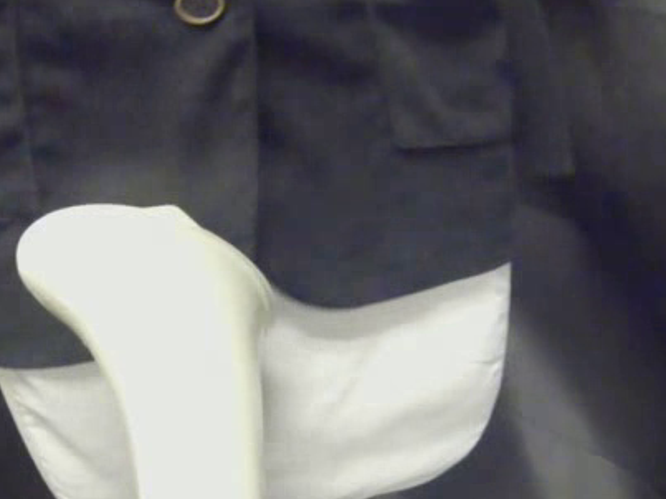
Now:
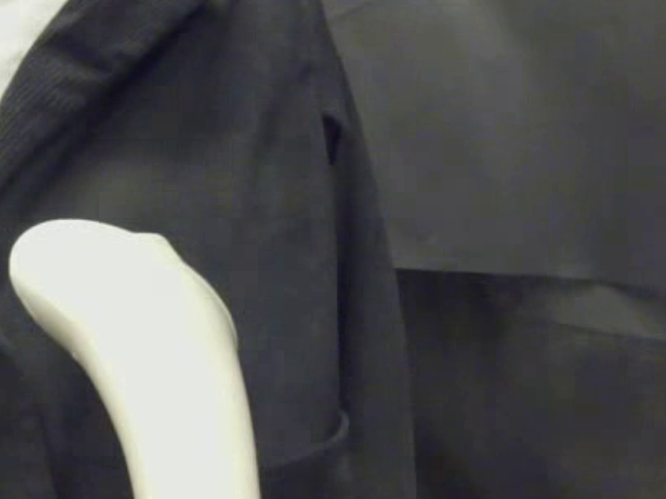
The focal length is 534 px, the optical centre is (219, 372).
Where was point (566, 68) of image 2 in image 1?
out of view
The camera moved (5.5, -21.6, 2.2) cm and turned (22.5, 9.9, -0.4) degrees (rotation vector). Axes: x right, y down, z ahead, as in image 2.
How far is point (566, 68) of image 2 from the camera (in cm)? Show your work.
Same point in image 1: out of view, so can't triangulate
Depth ≈ 32.3 cm
